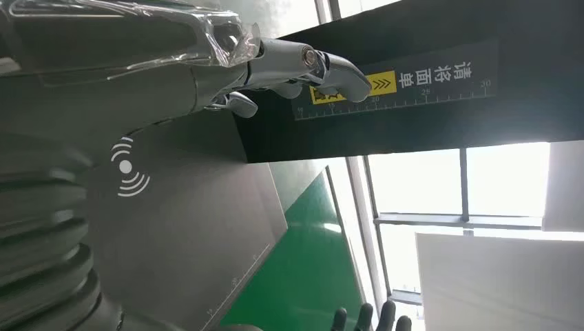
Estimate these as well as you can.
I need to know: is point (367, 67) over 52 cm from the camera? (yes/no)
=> No
